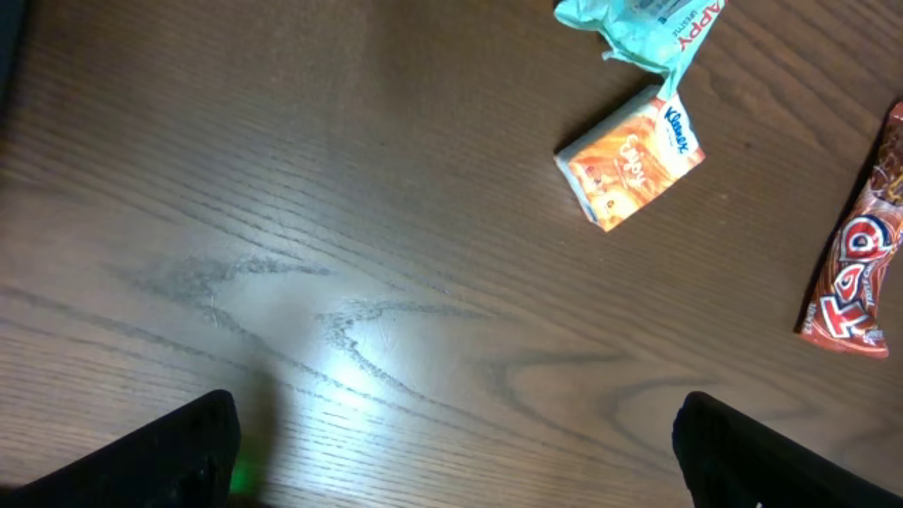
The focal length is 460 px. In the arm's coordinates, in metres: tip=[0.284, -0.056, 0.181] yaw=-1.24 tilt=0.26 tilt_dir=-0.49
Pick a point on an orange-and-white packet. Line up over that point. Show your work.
Orange-and-white packet: pixel (638, 150)
Spot straight below the gripper: (393, 223)
Error right in the image ≈ 0.136 m
Error up in the image ≈ 0.044 m
Image right, in the arm's axes = (cos(yaw), sin(yaw)) = (cos(-1.24), sin(-1.24)) = (0.325, -0.946)
Image up, in the arm's axes = (-sin(yaw), cos(yaw)) = (0.946, 0.325)
Move = error right * image right + error up * image up = 0.136 * (0.325, -0.946) + 0.044 * (0.946, 0.325) = (0.086, -0.114) m
Goal = tip + move = (0.284, -0.056) + (0.086, -0.114) = (0.370, -0.170) m
Length of the move = sqrt(0.086^2 + (-0.114)^2) = 0.143 m
Already lined up (within 0.02 m)? 0.143 >= 0.02, so no
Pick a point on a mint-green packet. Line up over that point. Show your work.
Mint-green packet: pixel (653, 30)
Spot straight below the gripper: (393, 223)
Error right in the image ≈ 0.130 m
Error up in the image ≈ 0.104 m
Image right, in the arm's axes = (cos(yaw), sin(yaw)) = (cos(-1.24), sin(-1.24)) = (0.325, -0.946)
Image up, in the arm's axes = (-sin(yaw), cos(yaw)) = (0.946, 0.325)
Move = error right * image right + error up * image up = 0.130 * (0.325, -0.946) + 0.104 * (0.946, 0.325) = (0.141, -0.089) m
Goal = tip + move = (0.284, -0.056) + (0.141, -0.089) = (0.425, -0.145) m
Length of the move = sqrt(0.141^2 + (-0.089)^2) = 0.167 m
Already lined up (within 0.02 m)? 0.167 >= 0.02, so no
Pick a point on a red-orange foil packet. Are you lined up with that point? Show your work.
Red-orange foil packet: pixel (838, 329)
Spot straight below the gripper: (393, 223)
Error right in the image ≈ 0.316 m
Error up in the image ≈ -0.083 m
Image right, in the arm's axes = (cos(yaw), sin(yaw)) = (cos(-1.24), sin(-1.24)) = (0.325, -0.946)
Image up, in the arm's axes = (-sin(yaw), cos(yaw)) = (0.946, 0.325)
Move = error right * image right + error up * image up = 0.316 * (0.325, -0.946) + (-0.083) * (0.946, 0.325) = (0.024, -0.326) m
Goal = tip + move = (0.284, -0.056) + (0.024, -0.326) = (0.308, -0.382) m
Length of the move = sqrt(0.024^2 + (-0.326)^2) = 0.327 m
Lined up (within 0.02 m)? 0.327 >= 0.02, so no
